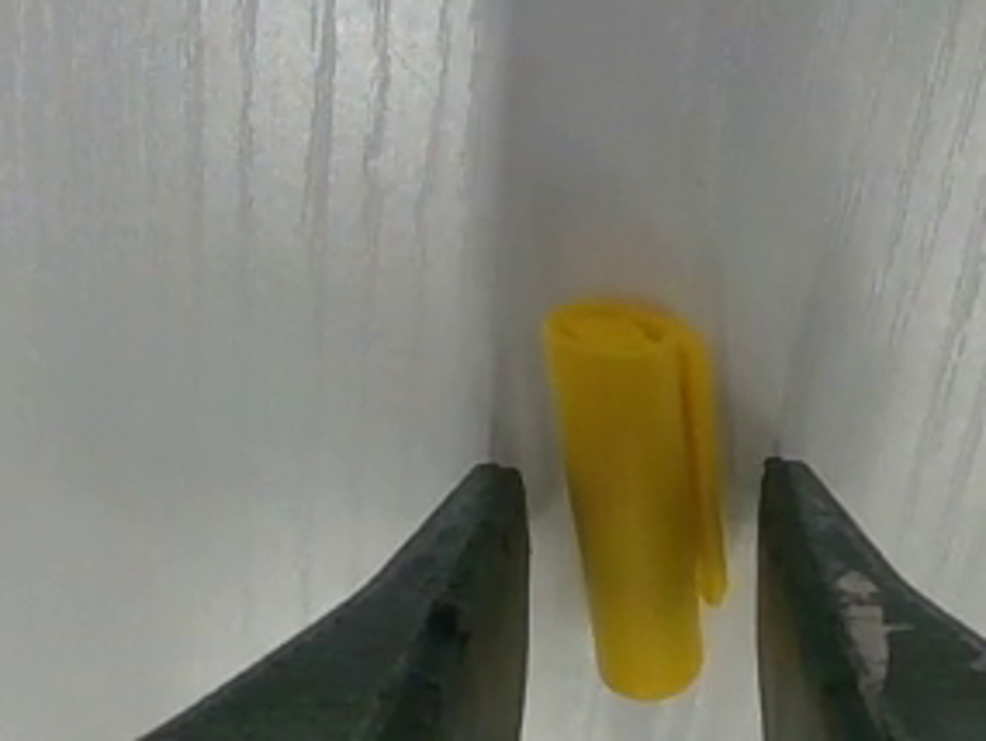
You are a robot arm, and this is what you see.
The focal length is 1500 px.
Width across the yellow cap, please.
Approximately 1.5 centimetres.
Say the depth of the yellow cap.
Estimated at 13.8 centimetres.
